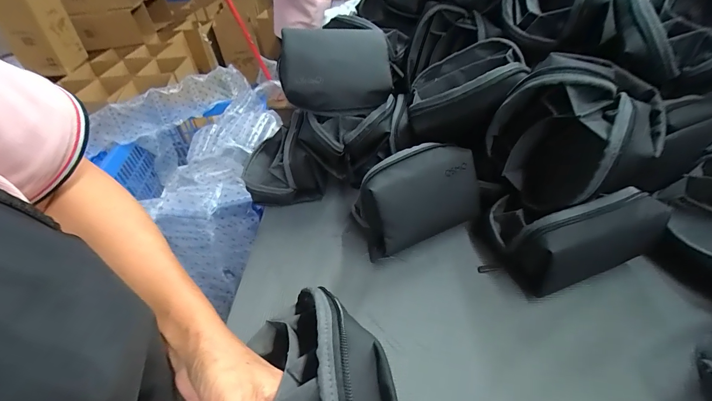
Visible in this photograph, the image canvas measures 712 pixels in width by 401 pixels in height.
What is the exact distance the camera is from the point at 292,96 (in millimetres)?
478

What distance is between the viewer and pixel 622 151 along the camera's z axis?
0.310 metres

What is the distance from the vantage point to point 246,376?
0.677ft

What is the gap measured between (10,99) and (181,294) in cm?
16.4

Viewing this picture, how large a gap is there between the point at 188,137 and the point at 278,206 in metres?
1.780

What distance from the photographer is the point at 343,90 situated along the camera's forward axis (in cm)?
47.8

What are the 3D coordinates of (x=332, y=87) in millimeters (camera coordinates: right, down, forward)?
(-35, -164, 476)

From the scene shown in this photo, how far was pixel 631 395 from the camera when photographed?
0.327 metres

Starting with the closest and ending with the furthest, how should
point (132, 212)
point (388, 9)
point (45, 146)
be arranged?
1. point (45, 146)
2. point (132, 212)
3. point (388, 9)

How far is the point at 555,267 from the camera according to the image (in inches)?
14.26

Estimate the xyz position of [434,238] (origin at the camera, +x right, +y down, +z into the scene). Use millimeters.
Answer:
(118, 57, 489)

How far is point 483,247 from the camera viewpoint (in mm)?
477

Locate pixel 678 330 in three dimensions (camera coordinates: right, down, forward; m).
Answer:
(0.361, 0.145, 0.366)

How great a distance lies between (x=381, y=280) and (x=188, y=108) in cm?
180.0

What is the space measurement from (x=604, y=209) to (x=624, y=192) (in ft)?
0.122

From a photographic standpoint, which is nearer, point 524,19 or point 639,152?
point 639,152

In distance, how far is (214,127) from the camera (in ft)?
5.294

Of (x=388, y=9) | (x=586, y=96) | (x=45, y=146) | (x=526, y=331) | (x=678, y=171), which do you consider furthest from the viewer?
(x=388, y=9)

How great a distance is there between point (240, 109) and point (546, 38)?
136.3cm

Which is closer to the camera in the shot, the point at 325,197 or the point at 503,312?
the point at 503,312

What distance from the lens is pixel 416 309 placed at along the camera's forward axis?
41.6 centimetres

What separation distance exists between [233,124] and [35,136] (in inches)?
54.60

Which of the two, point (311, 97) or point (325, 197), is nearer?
point (311, 97)
